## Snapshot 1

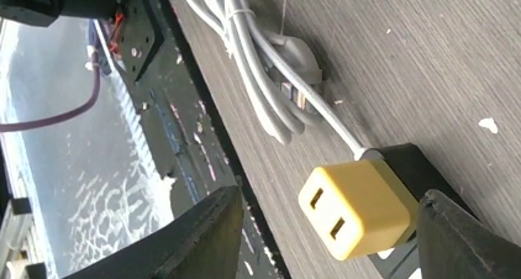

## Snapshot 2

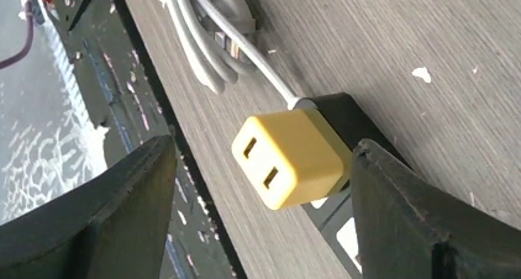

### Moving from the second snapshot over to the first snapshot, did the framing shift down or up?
up

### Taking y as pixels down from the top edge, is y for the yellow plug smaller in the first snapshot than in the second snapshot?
no

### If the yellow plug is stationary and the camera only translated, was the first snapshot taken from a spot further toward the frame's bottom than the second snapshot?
no

